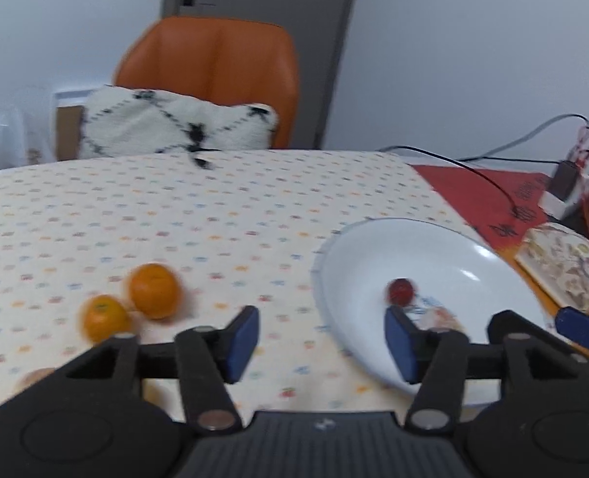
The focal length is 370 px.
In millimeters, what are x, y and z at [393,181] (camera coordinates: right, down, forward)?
(143, -84, 514)

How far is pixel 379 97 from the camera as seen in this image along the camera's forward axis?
1.426 meters

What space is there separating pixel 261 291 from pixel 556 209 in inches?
21.89

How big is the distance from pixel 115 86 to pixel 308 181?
0.613 meters

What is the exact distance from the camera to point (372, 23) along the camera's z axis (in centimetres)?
139.5

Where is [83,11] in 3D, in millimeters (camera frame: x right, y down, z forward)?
(-936, -958, 1145)

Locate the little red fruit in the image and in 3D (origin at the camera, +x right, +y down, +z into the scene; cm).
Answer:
[400,290], at (8.7, 4.3, 28.9)

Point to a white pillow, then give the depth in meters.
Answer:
(156, 125), 0.754 meters

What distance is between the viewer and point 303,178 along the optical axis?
47.7 centimetres

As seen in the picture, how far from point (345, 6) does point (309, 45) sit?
0.278 meters

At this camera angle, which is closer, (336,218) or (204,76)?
(336,218)

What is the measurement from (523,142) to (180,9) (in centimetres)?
143.3

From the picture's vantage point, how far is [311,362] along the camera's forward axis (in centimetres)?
25.4

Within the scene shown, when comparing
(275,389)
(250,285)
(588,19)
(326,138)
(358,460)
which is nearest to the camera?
(358,460)

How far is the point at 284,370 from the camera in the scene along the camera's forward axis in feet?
0.805

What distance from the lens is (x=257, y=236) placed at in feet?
1.196

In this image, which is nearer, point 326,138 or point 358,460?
point 358,460

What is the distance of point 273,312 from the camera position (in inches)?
11.39

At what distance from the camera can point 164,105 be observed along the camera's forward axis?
758 millimetres

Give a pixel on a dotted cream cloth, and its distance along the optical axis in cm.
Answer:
(180, 213), 37.6 cm
